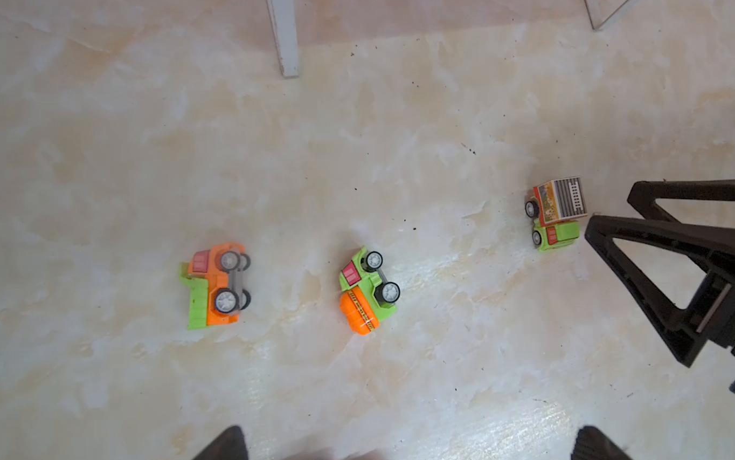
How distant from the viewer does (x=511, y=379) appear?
265 mm

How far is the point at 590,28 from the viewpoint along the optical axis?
0.318m

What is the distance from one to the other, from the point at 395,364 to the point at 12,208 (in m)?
0.255

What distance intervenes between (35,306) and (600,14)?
0.484 metres

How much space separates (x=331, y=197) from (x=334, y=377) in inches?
4.66

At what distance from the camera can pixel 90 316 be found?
0.805 ft

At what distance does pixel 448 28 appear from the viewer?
0.301m

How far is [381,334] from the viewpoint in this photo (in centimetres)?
26.0

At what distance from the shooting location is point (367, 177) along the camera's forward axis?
0.276 m

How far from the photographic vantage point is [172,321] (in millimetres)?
249

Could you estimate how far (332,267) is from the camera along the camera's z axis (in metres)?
0.264

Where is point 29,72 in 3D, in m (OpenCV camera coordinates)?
(-0.212, -0.094, 0.263)

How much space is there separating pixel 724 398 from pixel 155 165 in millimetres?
489

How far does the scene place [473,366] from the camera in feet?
0.864

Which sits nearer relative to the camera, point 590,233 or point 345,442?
point 590,233

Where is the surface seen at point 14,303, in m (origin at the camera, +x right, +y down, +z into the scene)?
(-0.205, 0.041, 0.243)

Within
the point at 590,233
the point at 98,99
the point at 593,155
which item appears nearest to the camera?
the point at 590,233

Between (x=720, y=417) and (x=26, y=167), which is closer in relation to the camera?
(x=26, y=167)

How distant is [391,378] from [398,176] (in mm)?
139

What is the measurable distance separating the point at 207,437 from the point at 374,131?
22.3cm

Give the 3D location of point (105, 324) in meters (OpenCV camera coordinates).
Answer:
(-0.158, 0.055, 0.245)

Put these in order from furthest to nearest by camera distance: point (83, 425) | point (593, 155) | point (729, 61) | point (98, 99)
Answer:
point (729, 61), point (593, 155), point (98, 99), point (83, 425)

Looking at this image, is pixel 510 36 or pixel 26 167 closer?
pixel 26 167
